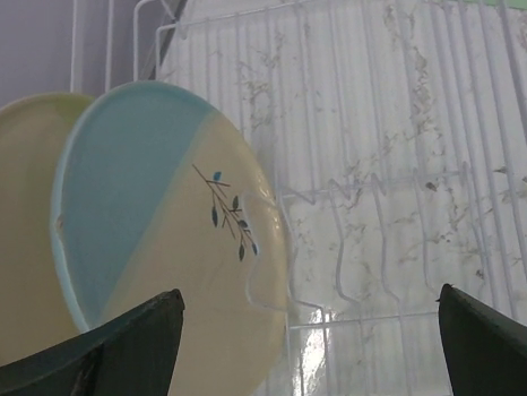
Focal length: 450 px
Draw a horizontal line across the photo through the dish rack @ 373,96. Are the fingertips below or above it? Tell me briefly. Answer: In the photo, the fingertips are below the dish rack @ 373,96.
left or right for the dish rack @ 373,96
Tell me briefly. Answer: The dish rack? right.
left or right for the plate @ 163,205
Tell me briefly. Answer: The plate @ 163,205? left.
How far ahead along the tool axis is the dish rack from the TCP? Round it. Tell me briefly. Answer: Roughly 28 centimetres ahead of the tips.
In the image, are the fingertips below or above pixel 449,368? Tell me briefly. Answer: In the image, the fingertips are above pixel 449,368.
